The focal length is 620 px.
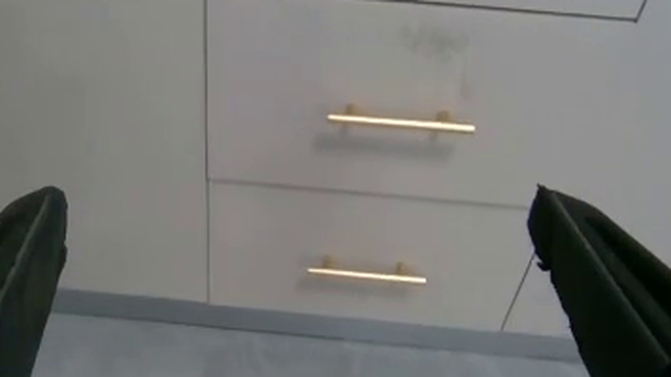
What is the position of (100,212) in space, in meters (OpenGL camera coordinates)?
(-0.289, -0.029, -0.724)

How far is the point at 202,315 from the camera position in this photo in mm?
897

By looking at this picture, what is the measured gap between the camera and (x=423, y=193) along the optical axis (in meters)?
0.697

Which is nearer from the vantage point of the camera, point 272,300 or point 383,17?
point 383,17

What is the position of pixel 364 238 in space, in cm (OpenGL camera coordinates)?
(3.2, -6.0, -73.5)

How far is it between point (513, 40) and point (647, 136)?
0.603 feet

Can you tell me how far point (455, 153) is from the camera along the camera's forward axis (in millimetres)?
669

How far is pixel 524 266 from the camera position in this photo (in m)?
0.761

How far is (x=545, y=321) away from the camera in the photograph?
81.9 cm

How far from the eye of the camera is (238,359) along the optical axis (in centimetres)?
86.6

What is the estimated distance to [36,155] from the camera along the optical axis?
67.6 centimetres

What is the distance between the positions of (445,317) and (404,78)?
345 millimetres

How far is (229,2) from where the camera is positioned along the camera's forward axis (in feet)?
1.890

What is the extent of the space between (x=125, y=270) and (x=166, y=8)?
364mm

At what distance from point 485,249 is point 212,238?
326 millimetres

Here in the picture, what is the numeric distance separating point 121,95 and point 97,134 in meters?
0.061

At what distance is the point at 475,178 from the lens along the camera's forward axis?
68.6 centimetres

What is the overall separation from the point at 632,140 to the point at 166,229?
0.521m

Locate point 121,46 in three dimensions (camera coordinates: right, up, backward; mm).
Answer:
(-215, 143, -601)
